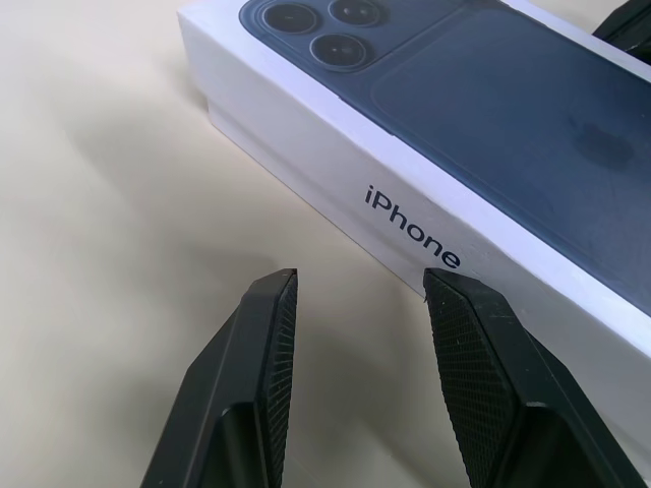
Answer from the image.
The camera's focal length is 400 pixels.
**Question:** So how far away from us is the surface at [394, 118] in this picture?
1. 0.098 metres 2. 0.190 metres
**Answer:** 1

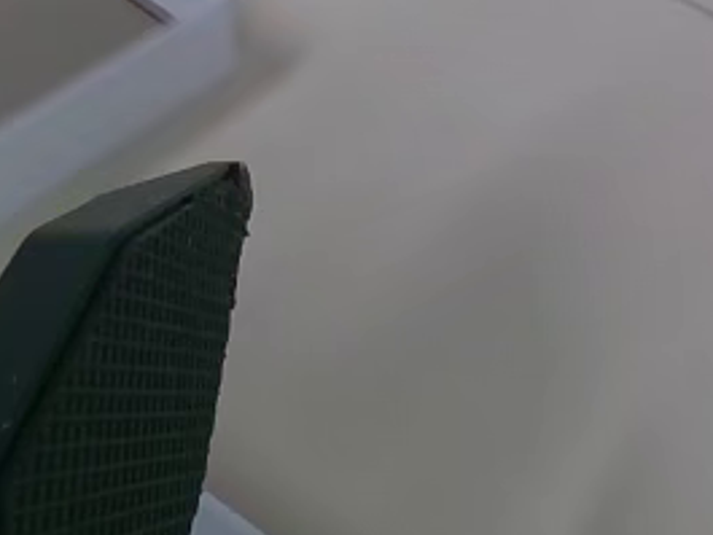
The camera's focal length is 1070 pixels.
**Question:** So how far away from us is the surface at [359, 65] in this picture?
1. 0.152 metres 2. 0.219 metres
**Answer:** 2

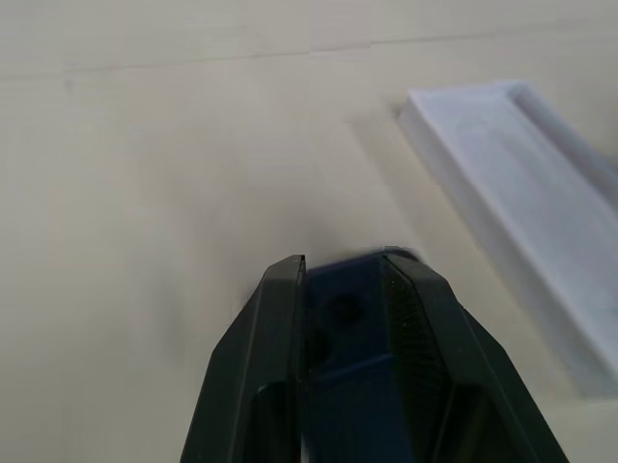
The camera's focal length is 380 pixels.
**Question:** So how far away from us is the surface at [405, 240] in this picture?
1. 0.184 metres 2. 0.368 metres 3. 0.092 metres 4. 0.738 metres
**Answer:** 1

